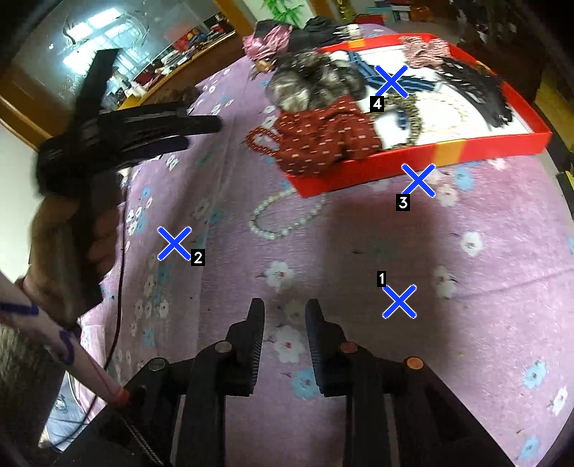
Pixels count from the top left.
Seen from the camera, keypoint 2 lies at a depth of 9.6 inches.
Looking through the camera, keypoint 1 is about 4.9 inches away.
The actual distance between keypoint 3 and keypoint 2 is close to 10.3 inches.
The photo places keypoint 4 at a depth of 6.2 inches.
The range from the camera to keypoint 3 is 5.7 inches.
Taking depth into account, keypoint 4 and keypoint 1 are 8.3 inches apart.
